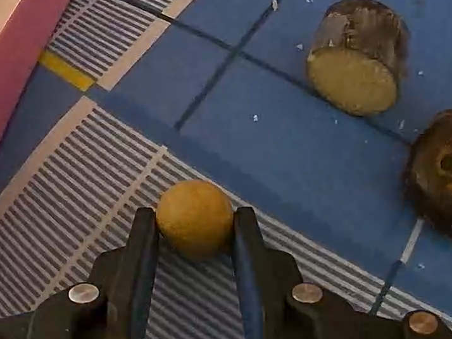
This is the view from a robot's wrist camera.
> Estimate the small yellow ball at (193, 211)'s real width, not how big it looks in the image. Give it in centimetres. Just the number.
2.4
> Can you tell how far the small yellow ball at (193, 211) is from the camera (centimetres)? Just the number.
11.1
